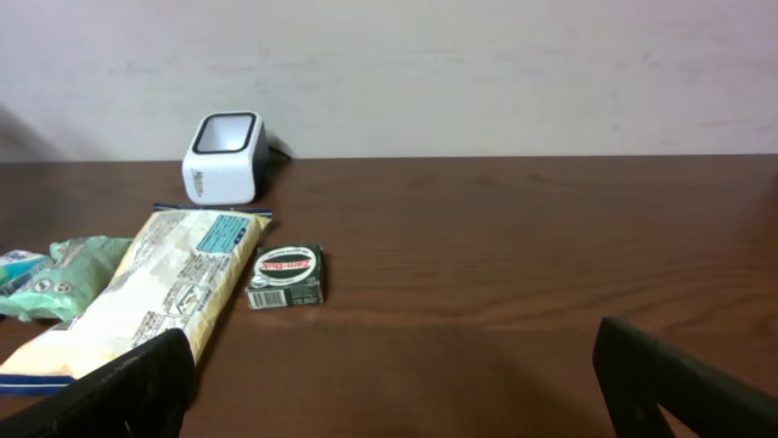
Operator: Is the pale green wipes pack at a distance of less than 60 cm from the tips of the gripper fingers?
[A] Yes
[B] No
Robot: A
